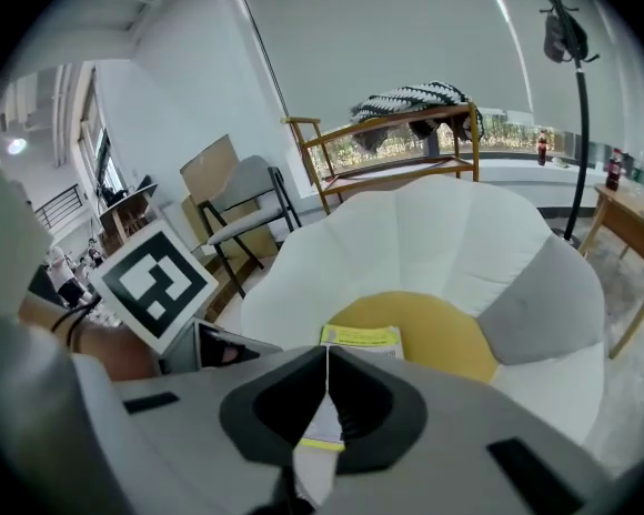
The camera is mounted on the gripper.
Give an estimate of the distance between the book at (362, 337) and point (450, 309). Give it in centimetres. Roughly 25.6 cm.
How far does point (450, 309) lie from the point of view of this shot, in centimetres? About 37.6 cm from the camera.
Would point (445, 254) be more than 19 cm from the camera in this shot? yes
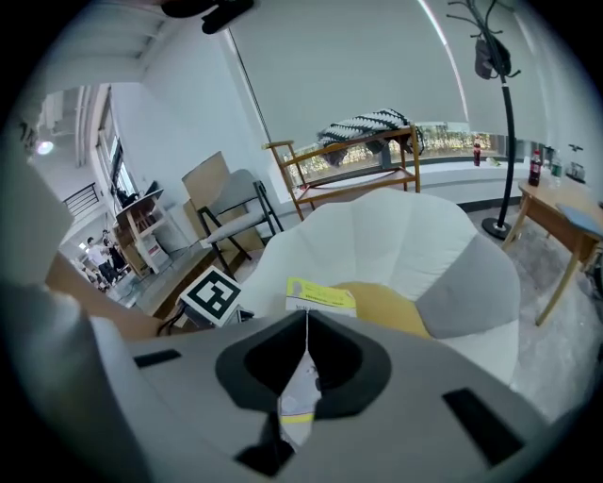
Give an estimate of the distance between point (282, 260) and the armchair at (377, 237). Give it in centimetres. Roughly 38.1 cm.
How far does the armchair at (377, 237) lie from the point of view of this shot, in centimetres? About 52.5 cm from the camera.
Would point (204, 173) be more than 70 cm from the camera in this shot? yes
